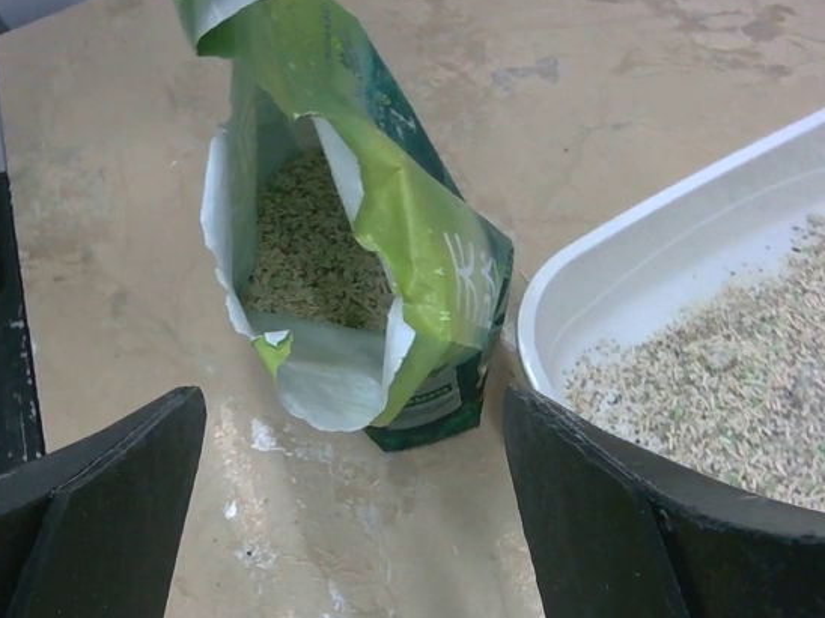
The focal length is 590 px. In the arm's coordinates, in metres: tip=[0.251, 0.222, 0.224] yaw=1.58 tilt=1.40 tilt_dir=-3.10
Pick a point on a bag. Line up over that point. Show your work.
Bag: pixel (298, 45)
Where the gripper would land: (355, 411)
Offset right in the picture ≈ -0.016 m
Offset up in the picture ≈ 0.126 m
Picture right, in the arm's axes = (cos(yaw), sin(yaw)) = (cos(1.58), sin(1.58)) = (-0.009, 1.000)
Picture up, in the arm's axes = (-sin(yaw), cos(yaw)) = (-1.000, -0.009)
Move = offset right · picture right + offset up · picture up = -0.016 · (-0.009, 1.000) + 0.126 · (-1.000, -0.009) = (-0.126, -0.017) m
Target = tip + move = (0.251, 0.222) + (-0.126, -0.017) = (0.125, 0.205) m
Distance to move = √((-0.126)² + (-0.017)²) = 0.127 m
Lined up already (within 0.02 m)? 0.127 ≥ 0.02, so no
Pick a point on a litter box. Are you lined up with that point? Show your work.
Litter box: pixel (720, 227)
Where the gripper would land: (355, 411)
Offset right in the picture ≈ 0.200 m
Offset up in the picture ≈ 0.172 m
Picture right, in the arm's axes = (cos(yaw), sin(yaw)) = (cos(1.58), sin(1.58)) = (-0.009, 1.000)
Picture up, in the arm's axes = (-sin(yaw), cos(yaw)) = (-1.000, -0.009)
Move = offset right · picture right + offset up · picture up = 0.200 · (-0.009, 1.000) + 0.172 · (-1.000, -0.009) = (-0.174, 0.198) m
Target = tip + move = (0.251, 0.222) + (-0.174, 0.198) = (0.077, 0.420) m
Distance to move = √((-0.174)² + 0.198²) = 0.264 m
Lined up (within 0.02 m)? 0.264 ≥ 0.02, so no
